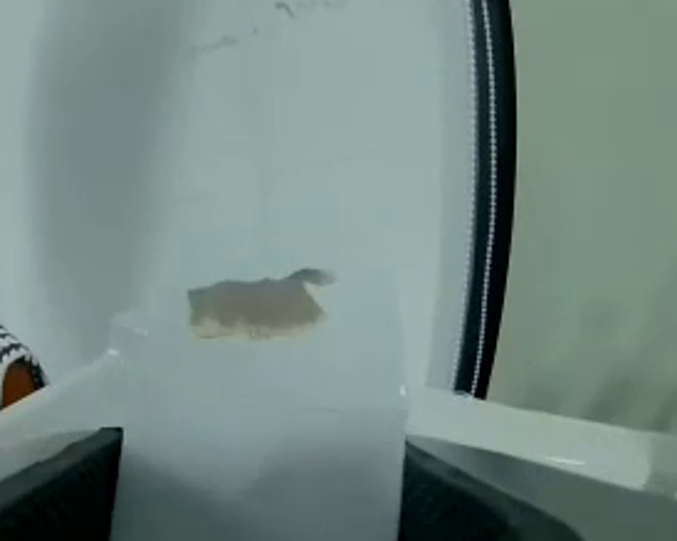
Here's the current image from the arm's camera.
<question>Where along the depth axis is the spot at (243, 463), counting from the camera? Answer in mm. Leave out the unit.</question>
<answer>72</answer>
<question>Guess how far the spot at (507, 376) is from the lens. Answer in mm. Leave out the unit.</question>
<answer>353</answer>
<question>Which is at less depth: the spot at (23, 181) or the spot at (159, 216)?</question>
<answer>spot at (159, 216)</answer>
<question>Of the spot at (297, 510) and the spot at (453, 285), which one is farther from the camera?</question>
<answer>spot at (453, 285)</answer>
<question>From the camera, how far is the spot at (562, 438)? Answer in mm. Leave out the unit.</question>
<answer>162</answer>
